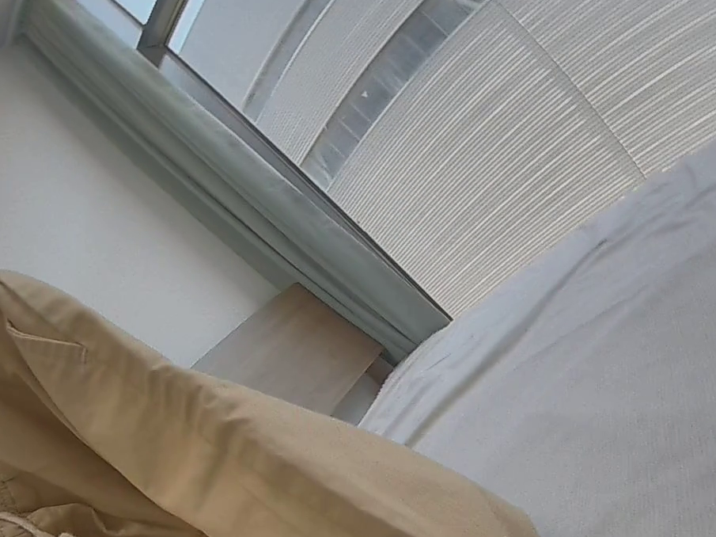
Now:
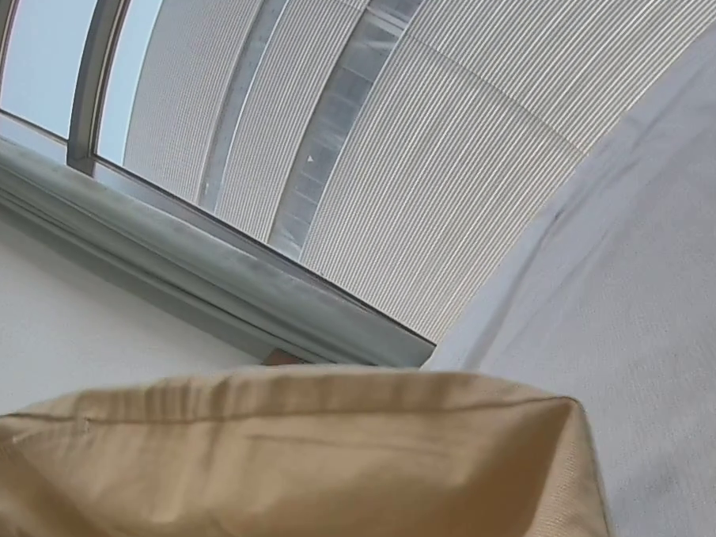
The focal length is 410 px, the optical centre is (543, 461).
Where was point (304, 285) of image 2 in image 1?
[341, 230]
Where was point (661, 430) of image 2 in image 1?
[651, 475]
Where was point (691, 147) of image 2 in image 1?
out of view
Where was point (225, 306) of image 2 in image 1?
[258, 230]
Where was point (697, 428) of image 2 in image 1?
[675, 481]
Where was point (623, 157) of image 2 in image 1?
[673, 211]
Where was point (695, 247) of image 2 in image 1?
[710, 340]
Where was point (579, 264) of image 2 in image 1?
[614, 305]
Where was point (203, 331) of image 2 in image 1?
[230, 247]
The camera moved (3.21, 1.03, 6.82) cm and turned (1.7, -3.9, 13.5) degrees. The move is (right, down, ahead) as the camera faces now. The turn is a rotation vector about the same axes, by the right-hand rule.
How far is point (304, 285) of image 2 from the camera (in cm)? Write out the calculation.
Same point in image 1: (341, 230)
Lens distortion: too large to triangulate
Depth ≈ 106.8 cm
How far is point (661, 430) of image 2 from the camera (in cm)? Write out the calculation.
Same point in image 1: (651, 475)
Lens distortion: small
With the camera's turn undone = (651, 475) rotated by (-1.7, 3.9, -13.5) degrees = (683, 458)
Shift in y = 458 - 430 = 28 px
Pixels from centre = 458 - 461 = -3 px
Depth = (focal length × move down - pixels from centre × move ahead) / shift = (410 × 1.03 - (-3) × 6.82) / 28 = (422.3 - (-20.46)) / 28 = 442.76 / 28 = 15.8 cm
